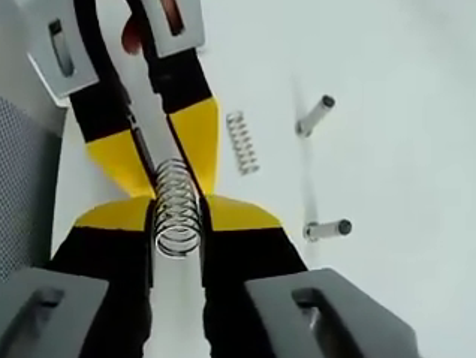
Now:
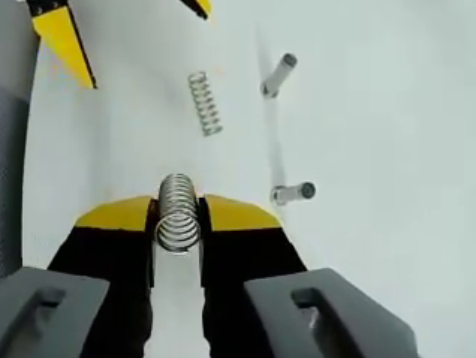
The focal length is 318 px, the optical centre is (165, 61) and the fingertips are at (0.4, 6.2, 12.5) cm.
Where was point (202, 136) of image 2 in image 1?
[240, 174]
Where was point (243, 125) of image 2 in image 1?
[278, 163]
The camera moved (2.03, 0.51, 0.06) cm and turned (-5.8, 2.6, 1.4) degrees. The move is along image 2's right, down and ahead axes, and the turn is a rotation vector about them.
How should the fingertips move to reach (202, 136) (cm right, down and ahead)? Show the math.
Match in image 1: (240, 174)
Lens distortion: too large to triangulate
Depth ≈ 25.1 cm
Right of the camera ≈ 3.0 cm
Down from the camera ≈ 6.1 cm
Offset = (right, down, depth) - fingertips = (3.0, 6.1, 25.1) - (0.4, 6.2, 12.5) = (2.6, -0.1, 12.6) cm
Between the fingers? no
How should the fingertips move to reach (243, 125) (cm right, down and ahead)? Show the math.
Match in image 1: (278, 163)
Lens distortion: too large to triangulate
Depth ≈ 25.4 cm
Right of the camera ≈ 6.4 cm
Down from the camera ≈ 5.3 cm
Offset = (right, down, depth) - fingertips = (6.4, 5.3, 25.4) - (0.4, 6.2, 12.5) = (6.0, -0.9, 12.9) cm
Between the fingers? no
